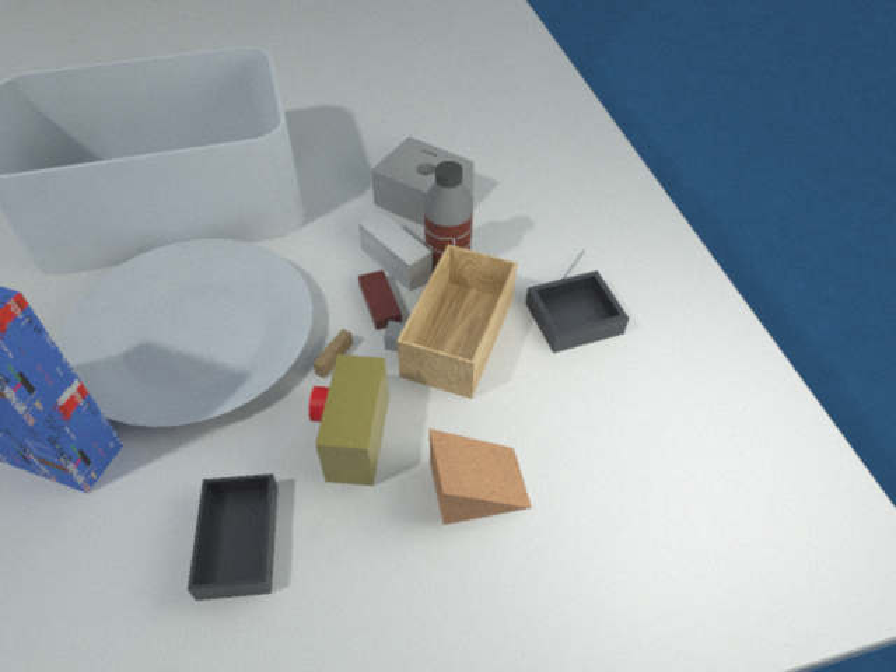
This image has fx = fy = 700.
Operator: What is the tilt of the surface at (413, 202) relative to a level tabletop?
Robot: ~90 deg
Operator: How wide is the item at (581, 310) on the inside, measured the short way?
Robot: ~2.5 in
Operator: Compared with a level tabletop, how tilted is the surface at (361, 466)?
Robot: ~90 deg
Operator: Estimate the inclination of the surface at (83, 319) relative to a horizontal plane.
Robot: ~24 deg
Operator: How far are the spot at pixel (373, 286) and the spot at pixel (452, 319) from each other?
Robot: ~4.0 in
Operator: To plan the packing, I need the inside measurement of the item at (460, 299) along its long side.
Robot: ~5.7 in
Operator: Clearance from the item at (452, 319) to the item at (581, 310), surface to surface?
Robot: ~0.6 in
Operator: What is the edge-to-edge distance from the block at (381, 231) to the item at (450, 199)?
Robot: ~0.2 in
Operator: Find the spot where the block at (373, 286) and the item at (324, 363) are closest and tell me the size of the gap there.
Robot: ~1.2 in
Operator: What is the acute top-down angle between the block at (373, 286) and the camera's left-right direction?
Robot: ~70 deg
